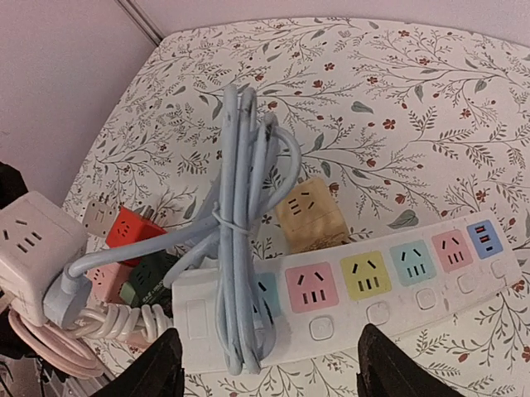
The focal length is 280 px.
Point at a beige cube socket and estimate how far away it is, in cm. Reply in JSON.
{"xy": [308, 214], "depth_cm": 25.8}
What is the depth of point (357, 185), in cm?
31.0
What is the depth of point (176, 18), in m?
0.594
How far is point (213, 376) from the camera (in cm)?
28.3
